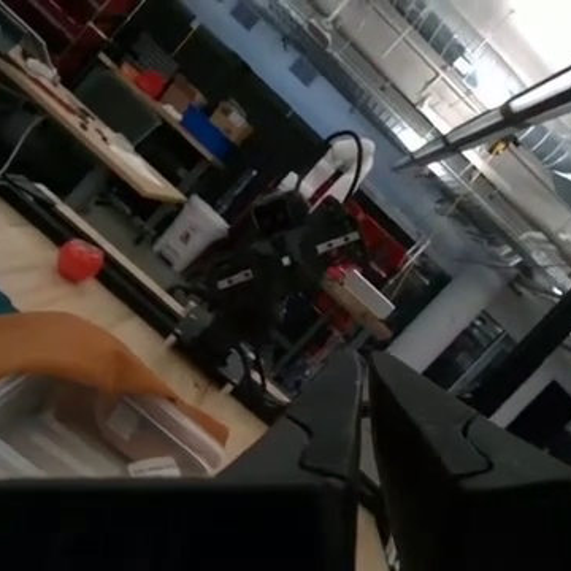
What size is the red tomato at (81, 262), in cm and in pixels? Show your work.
Real size ~ 5.1 cm
Edge pixels: (59, 251), (97, 270)
Size in the image = sqrt((97 - 59)**2 + (270 - 251)**2) = 42 px
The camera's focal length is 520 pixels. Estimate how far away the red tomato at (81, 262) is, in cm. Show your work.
Distance = focal length * real size / size in the image = 520 * 5.1 / 42 = 63.1 cm
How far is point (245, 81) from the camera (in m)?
4.580
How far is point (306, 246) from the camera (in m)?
0.589
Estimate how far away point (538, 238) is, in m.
4.600
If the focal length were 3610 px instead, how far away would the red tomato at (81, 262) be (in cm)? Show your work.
Distance = focal length * real size / size in the image = 3610 * 5.1 / 42 = 438.4 cm
